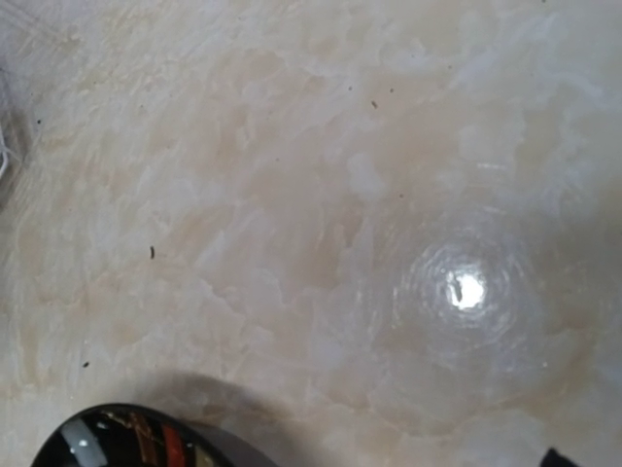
The range from the camera to pixel (111, 233) is 12 inches.
The range from the camera to pixel (290, 257) is 9 inches.
The range from the camera to pixel (199, 85) is 11 inches.
The range from the camera to pixel (544, 140) is 7 inches.
